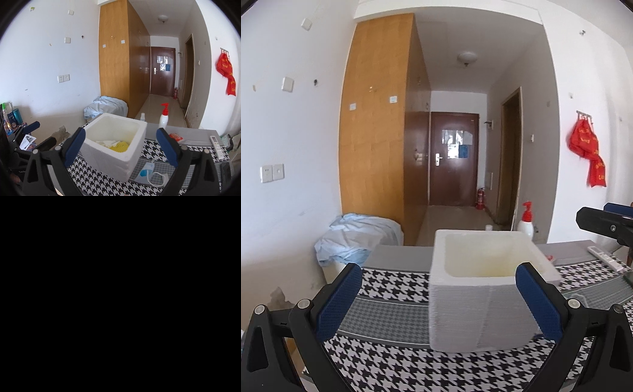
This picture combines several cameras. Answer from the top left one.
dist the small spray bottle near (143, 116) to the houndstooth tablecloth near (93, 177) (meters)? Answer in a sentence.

That's roughly 0.35 metres.

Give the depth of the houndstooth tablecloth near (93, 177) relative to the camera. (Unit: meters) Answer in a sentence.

It's roughly 0.24 metres from the lens.

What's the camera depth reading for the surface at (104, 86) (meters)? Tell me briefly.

Close to 1.69 metres.

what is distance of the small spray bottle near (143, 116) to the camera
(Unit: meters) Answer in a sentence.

It's roughly 0.44 metres from the lens.

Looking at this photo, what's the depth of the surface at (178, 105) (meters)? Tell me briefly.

Roughly 2.64 metres from the viewpoint.

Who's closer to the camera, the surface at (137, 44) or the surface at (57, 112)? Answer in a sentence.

It looks like the surface at (57, 112) is nearer.

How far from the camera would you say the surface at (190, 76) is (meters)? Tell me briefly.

Roughly 1.99 metres from the viewpoint.

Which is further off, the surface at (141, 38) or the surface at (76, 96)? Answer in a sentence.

The surface at (141, 38) is further away.

